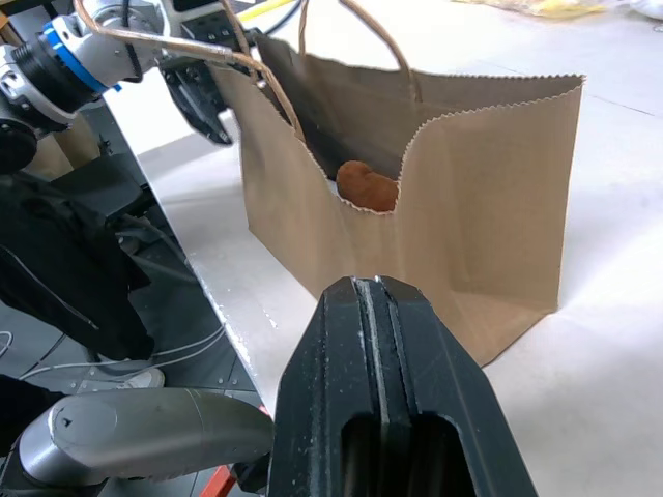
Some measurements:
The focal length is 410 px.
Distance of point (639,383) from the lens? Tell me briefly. From the lens, point (639,383) is about 18.7 centimeters away.
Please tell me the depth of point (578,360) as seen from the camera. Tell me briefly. The camera is separated from point (578,360) by 20.0 centimeters.
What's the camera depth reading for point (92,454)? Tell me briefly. Relative to the camera, point (92,454) sits at a depth of 35.0 centimeters.
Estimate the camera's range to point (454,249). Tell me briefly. Looking through the camera, point (454,249) is about 18.9 centimeters away.
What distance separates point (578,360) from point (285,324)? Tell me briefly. Point (285,324) lies at a distance from point (578,360) of about 16.2 centimeters.
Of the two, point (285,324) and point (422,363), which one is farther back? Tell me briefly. Of the pair point (285,324) and point (422,363), the one farther out is point (285,324).
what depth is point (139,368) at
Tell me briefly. Point (139,368) is at a depth of 123.4 centimeters.
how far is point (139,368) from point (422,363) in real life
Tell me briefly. The direct distance between point (422,363) and point (139,368) works out to 135.3 centimeters.
